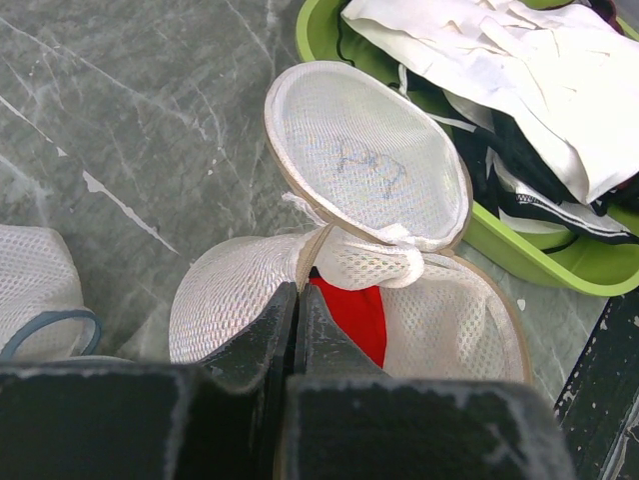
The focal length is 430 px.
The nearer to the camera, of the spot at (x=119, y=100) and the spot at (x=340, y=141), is the spot at (x=340, y=141).
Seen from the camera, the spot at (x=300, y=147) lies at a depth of 26 cm.
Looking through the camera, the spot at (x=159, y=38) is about 39 cm away.
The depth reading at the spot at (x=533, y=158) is 31 cm.
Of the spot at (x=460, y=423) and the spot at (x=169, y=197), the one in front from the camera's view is the spot at (x=460, y=423).
